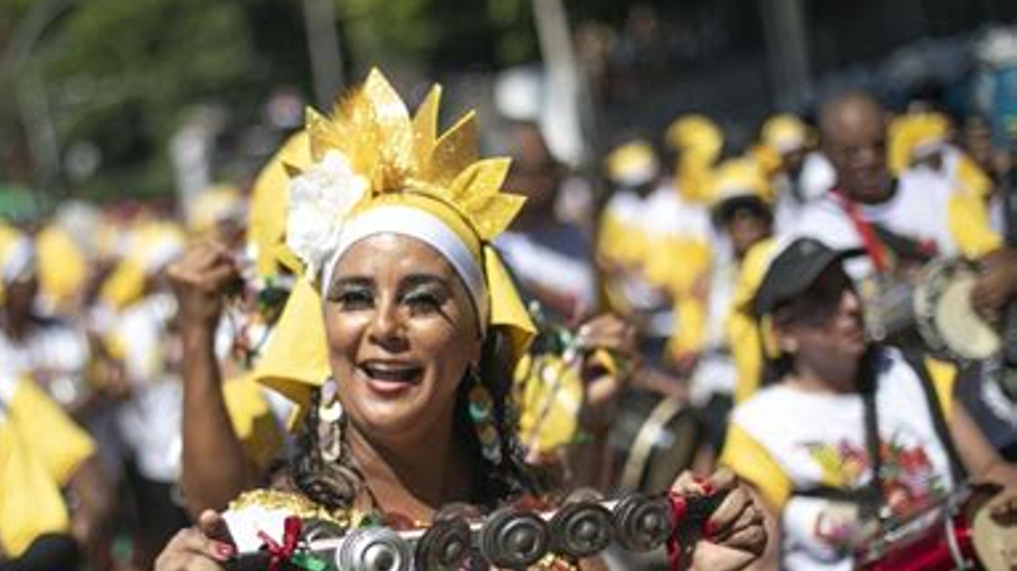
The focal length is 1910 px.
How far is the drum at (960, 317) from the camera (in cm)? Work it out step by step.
Edge pixels: (960, 258), (960, 360)
Physical size ≈ 29.8 cm
Apparent size = 360 - 258 = 102 px
Distance from the camera = focal length · physical size / apparent size = 1910 · 29.8 / 102 = 558.0 cm
